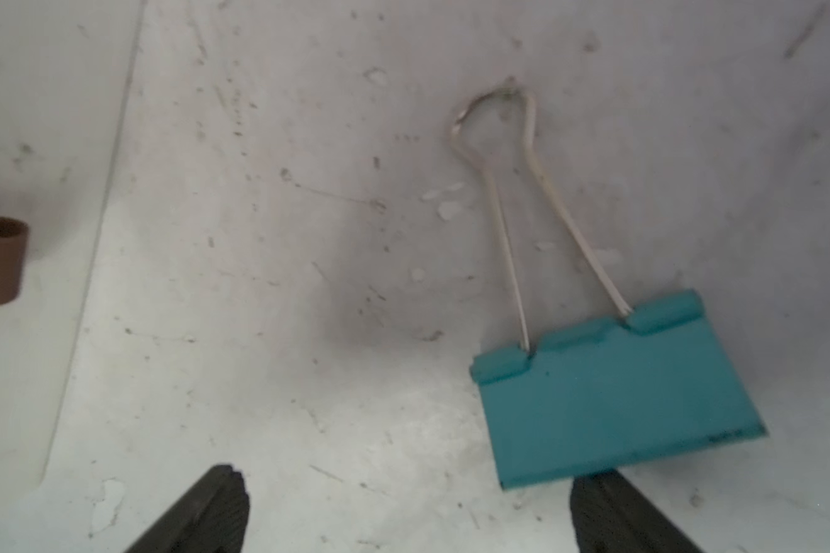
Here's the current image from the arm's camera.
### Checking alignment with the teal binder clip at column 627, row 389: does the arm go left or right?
My answer: right.

